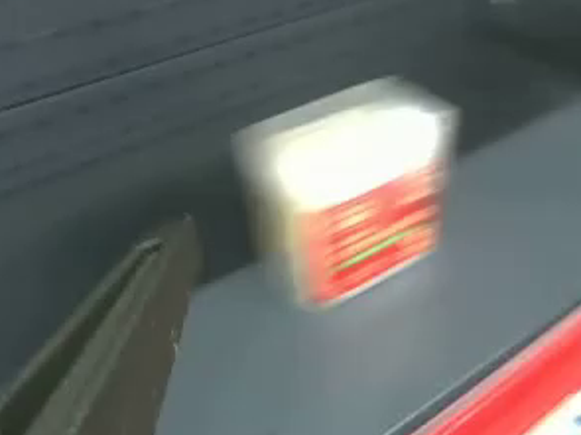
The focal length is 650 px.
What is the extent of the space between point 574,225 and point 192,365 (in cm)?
22.6

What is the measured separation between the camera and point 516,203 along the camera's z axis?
1.248ft

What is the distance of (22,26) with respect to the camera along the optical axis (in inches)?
16.76

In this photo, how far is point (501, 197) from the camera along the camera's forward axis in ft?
1.273

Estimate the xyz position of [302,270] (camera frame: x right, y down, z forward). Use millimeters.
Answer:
(7, 27, 317)

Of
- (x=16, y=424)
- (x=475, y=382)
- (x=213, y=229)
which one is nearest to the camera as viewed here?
(x=16, y=424)

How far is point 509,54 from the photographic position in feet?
1.782

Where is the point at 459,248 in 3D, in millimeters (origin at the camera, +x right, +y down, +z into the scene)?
(95, 18, 355)

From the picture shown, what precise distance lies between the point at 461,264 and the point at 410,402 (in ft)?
0.304

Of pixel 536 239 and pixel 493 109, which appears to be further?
pixel 493 109

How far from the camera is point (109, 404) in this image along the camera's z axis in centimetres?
9.5

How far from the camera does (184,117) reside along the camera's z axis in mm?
503

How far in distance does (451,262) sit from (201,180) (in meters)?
0.186

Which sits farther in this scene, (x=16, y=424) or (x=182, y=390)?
(x=182, y=390)

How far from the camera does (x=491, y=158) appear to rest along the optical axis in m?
0.423

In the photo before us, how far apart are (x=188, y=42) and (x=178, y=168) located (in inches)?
3.56

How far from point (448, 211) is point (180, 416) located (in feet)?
0.626

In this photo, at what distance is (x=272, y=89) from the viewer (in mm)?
531

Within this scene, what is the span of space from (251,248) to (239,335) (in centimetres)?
6.9

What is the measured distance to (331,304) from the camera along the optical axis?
1.106 ft

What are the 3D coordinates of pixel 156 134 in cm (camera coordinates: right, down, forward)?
(-9.4, -5.8, 49.7)

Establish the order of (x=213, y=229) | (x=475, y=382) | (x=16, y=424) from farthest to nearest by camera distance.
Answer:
(x=213, y=229) → (x=475, y=382) → (x=16, y=424)

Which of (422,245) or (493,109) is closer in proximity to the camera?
(422,245)
